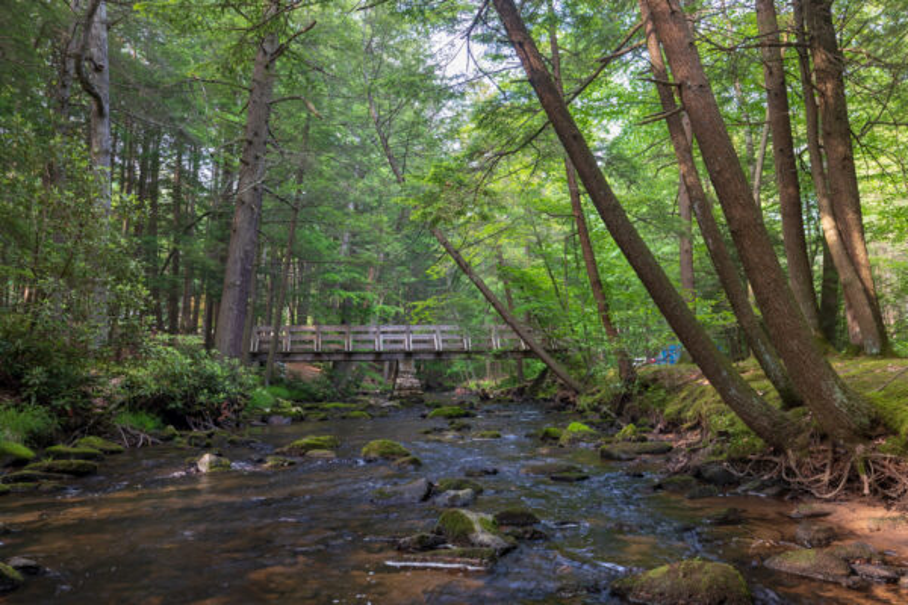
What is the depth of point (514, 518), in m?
4.383
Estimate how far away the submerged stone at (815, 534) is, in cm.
365.2
